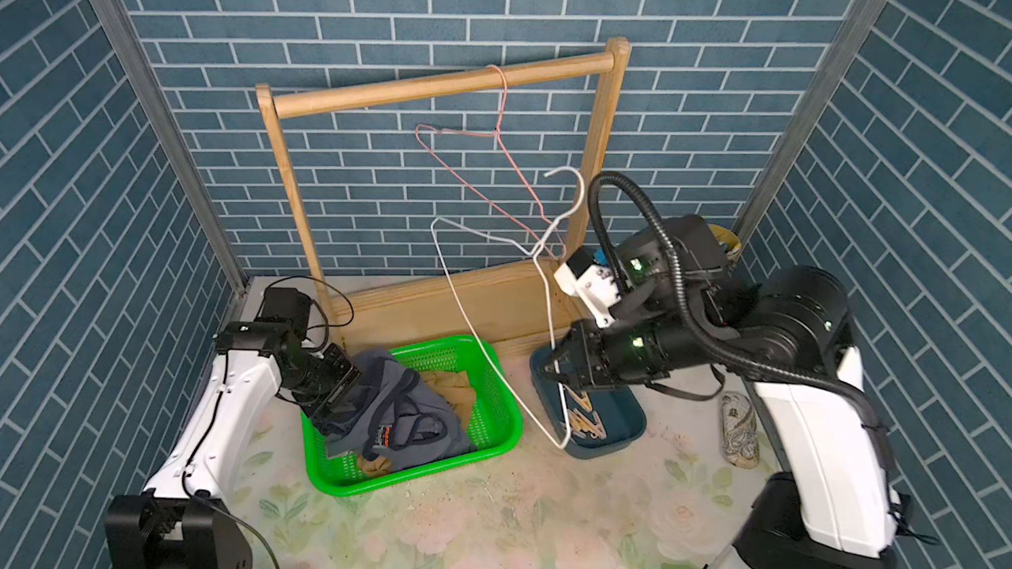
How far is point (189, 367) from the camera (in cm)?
106.1
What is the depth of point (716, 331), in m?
0.36
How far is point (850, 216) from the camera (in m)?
0.84
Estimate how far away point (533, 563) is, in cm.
82.4
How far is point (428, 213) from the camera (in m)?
1.12
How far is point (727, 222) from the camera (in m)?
1.14
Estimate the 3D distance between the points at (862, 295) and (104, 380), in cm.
123.7
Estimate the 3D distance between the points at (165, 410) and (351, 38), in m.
0.77
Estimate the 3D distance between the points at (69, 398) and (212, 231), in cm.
50.9
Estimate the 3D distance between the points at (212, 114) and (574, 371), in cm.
86.6
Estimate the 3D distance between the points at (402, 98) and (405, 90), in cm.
1.3
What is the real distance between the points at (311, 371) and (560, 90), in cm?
67.4
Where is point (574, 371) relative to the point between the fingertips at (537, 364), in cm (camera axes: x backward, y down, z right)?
10.3, -0.2, 1.9
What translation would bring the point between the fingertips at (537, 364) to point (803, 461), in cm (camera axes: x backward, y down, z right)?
16.8, 6.4, 18.7
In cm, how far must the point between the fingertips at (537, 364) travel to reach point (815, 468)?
26.8
